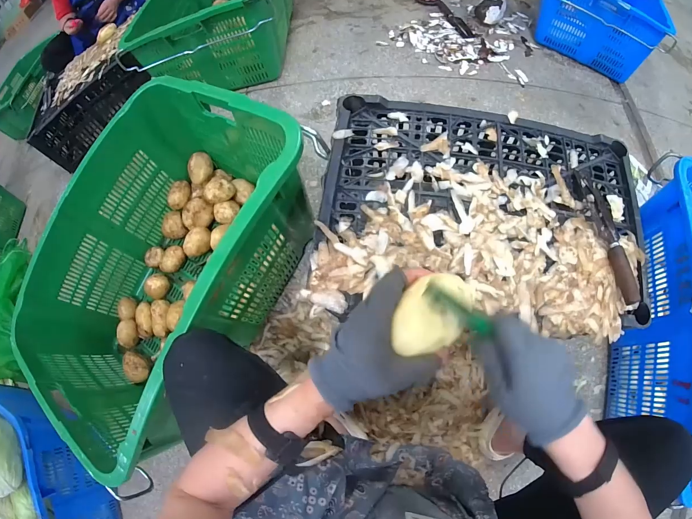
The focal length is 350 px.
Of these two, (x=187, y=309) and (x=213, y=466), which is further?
(x=187, y=309)

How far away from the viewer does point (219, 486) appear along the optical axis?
0.809ft

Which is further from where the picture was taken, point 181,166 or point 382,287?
point 181,166

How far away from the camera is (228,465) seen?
0.256 m

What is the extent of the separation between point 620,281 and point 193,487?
63.1 centimetres

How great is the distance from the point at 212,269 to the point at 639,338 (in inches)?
31.96

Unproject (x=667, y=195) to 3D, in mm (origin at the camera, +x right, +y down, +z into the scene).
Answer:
(618, -148, 451)

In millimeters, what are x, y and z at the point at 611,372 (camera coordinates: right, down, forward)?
(621, 261, 606)

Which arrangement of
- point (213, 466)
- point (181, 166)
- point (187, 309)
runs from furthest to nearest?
point (181, 166), point (187, 309), point (213, 466)

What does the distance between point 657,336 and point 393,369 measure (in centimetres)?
60.2

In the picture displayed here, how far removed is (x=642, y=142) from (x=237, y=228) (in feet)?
3.915

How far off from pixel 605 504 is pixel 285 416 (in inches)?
11.99

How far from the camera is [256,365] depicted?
0.386 metres

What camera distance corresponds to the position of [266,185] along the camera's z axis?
453 mm

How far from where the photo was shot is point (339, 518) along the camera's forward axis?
1.102 ft

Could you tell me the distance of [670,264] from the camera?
17.38 inches

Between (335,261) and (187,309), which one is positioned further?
(335,261)

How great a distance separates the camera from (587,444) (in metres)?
0.213

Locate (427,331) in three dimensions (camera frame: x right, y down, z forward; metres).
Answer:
(0.061, 0.055, 0.254)

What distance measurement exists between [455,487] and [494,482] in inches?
11.75

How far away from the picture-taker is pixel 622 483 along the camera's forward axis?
0.611 ft

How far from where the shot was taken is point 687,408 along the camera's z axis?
31.6cm

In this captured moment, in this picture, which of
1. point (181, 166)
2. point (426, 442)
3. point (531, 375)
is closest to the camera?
point (531, 375)
